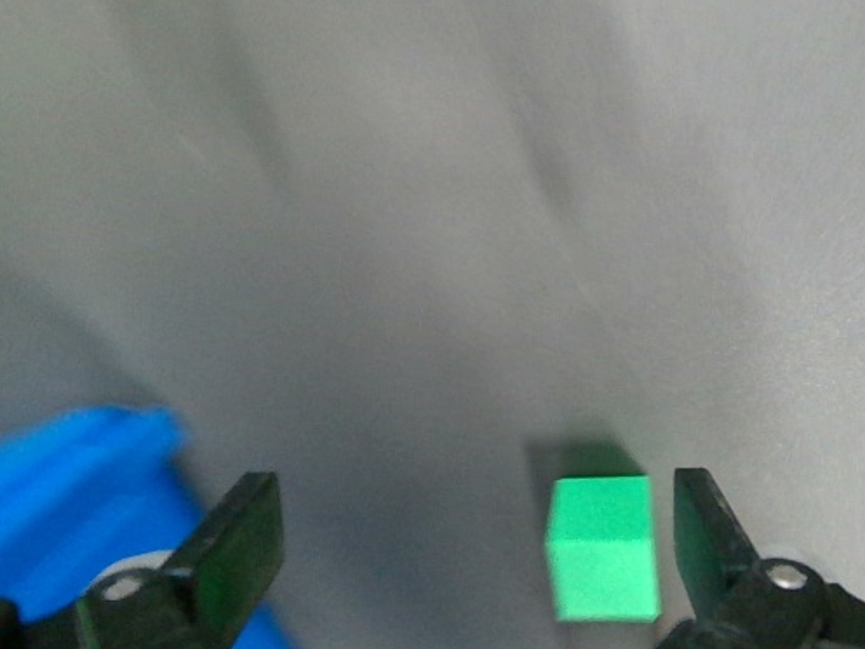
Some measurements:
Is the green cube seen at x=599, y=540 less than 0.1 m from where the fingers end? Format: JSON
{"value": true}

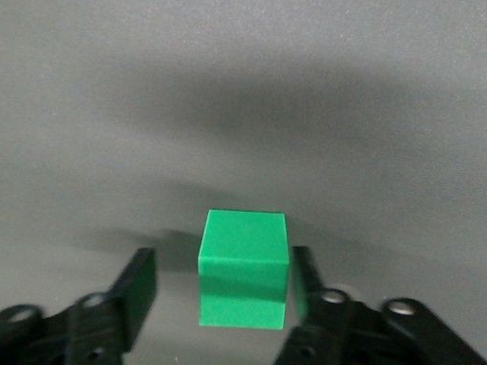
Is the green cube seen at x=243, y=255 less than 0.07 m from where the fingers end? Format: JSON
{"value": true}

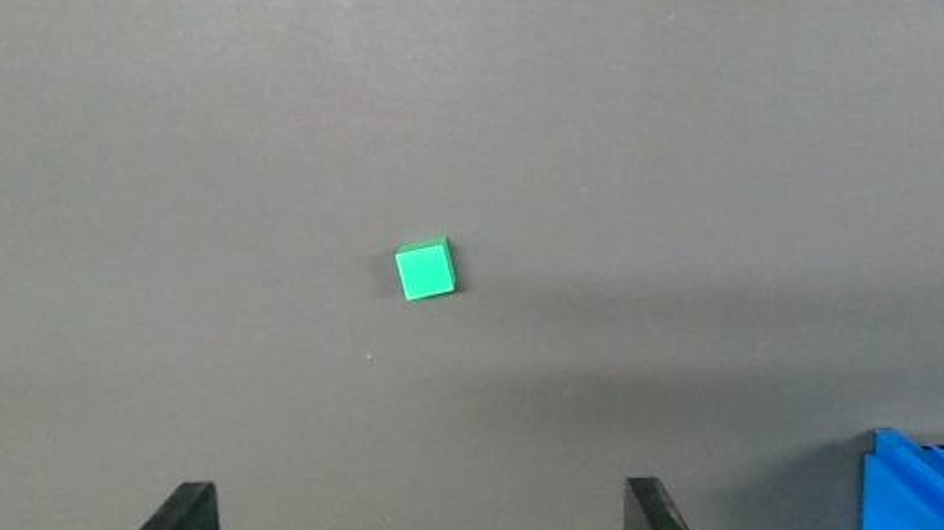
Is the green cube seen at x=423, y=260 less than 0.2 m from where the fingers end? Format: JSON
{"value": false}

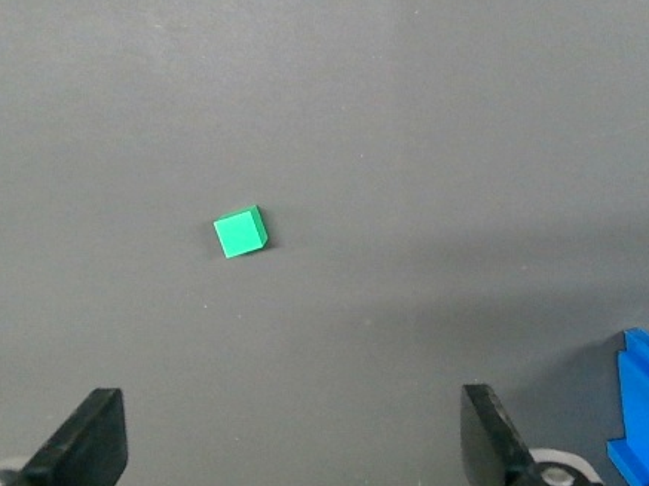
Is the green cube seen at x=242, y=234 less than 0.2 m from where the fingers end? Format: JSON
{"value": false}

